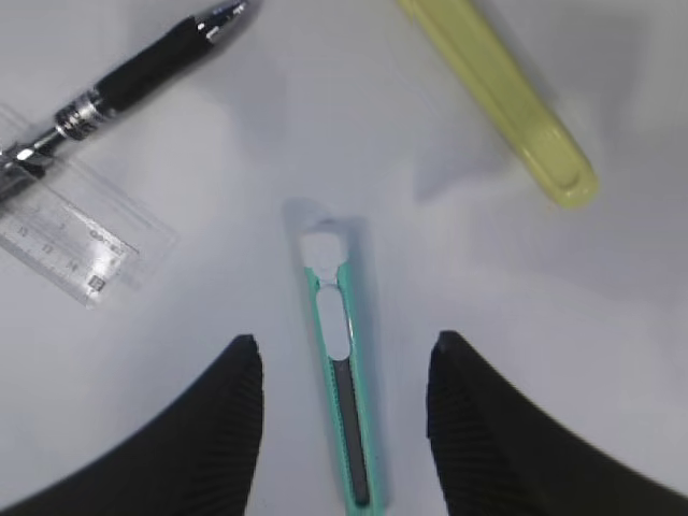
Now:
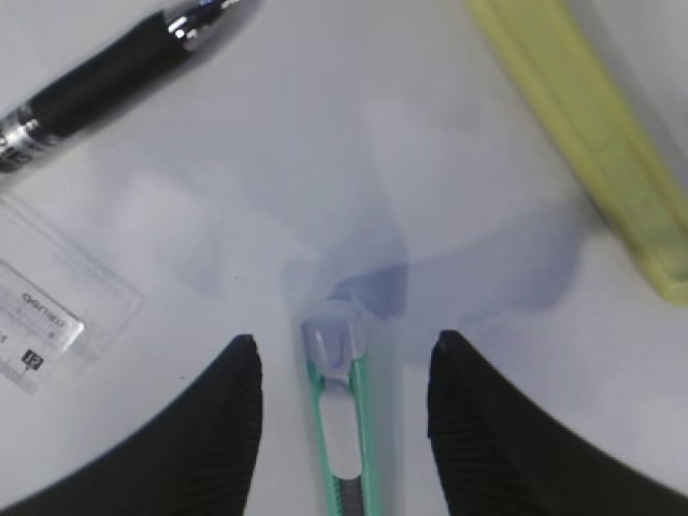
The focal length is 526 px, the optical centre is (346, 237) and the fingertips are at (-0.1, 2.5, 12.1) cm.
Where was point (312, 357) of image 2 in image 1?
[308, 264]
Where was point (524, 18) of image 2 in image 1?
out of view
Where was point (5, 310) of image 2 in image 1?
[77, 245]
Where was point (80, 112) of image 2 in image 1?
[133, 91]
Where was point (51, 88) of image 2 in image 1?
[113, 74]
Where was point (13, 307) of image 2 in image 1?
[82, 243]
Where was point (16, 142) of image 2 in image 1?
[87, 115]
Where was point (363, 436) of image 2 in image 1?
[350, 325]
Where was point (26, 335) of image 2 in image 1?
[92, 265]
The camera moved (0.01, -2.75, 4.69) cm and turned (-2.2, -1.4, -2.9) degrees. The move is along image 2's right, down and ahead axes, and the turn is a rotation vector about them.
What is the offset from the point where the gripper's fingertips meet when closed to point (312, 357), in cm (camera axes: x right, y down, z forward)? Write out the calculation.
Match in image 1: (308, 264)
Lens distortion: small
With the camera's turn undone = (308, 264) rotated by (2.2, 1.4, 2.9) degrees = (320, 242)
Disparity in y = 242 - 357 = -115 px
Pixels from centre = 242 - 237 = 5 px
Depth = (focal length · move down - pixels from centre · move ahead) / disparity = (526 · (-2.75) - 5 · 4.69) / (-115) = (-1446.5 - 23.45) / (-115) = -1469.95 / (-115) = 12.8 cm
Right of the camera = (x - centre x) · depth / focal length = (312 - 346) · 12.8 / 526 = -0.8 cm
Down from the camera = (y - centre y) · depth / focal length = (357 - 237) · 12.8 / 526 = 2.9 cm
From the fingertips = (right, down, depth) - fingertips = (-0.8, 2.9, 12.8) - (-0.1, 2.5, 12.1) = (-0.7, 0.4, 0.7) cm
Between the fingers? yes
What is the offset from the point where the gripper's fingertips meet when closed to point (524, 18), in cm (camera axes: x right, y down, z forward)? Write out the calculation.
Match in image 1: out of view, so can't triangulate
Depth ≈ 10.5 cm
Right of the camera = (x - centre x) · depth / focal length = (524 - 346) · 10.5 / 526 = 3.6 cm
Down from the camera = (y - centre y) · depth / focal length = (18 - 237) · 10.5 / 526 = -4.4 cm
From the fingertips = (right, down, depth) - fingertips = (3.6, -4.4, 10.5) - (-0.1, 2.5, 12.1) = (3.7, -6.9, -1.6) cm
Between the fingers? no
